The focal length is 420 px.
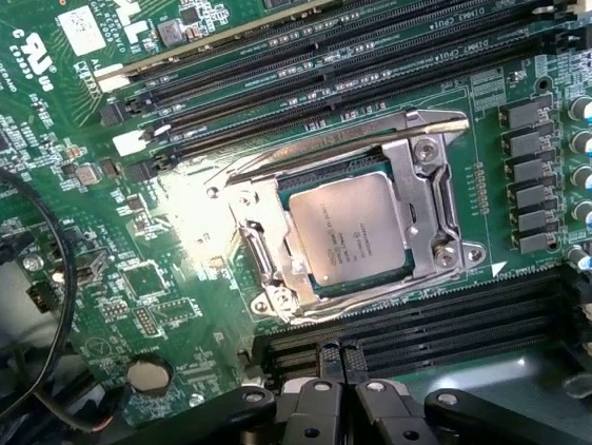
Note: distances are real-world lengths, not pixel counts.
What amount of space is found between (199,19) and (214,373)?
0.158 m

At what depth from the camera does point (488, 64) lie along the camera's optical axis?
0.137 metres

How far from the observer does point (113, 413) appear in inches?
7.87

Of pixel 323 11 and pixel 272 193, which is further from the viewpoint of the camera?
pixel 272 193

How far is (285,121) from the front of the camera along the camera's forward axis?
0.150m

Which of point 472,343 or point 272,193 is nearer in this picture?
point 272,193

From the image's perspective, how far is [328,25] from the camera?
0.448ft

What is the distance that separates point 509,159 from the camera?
15.4 centimetres

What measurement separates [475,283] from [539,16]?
0.342 ft

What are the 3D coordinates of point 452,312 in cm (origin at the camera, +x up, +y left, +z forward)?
(-4.0, -6.9, 18.1)

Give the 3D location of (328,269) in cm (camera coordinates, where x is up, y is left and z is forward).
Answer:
(-1.9, -1.3, 16.9)

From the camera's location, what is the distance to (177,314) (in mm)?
192

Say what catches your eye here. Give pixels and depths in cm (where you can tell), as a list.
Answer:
- metal-framed socket (423, 197): 15.5 cm
- green motherboard (171, 192): 16.6 cm
- black cable (68, 283)
- cpu (351, 231): 16.1 cm

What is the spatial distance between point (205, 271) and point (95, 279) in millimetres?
50

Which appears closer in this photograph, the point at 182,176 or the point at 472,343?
the point at 182,176

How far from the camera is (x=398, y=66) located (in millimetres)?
141

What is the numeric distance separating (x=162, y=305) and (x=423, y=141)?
13.3 cm

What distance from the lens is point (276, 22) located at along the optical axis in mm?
137
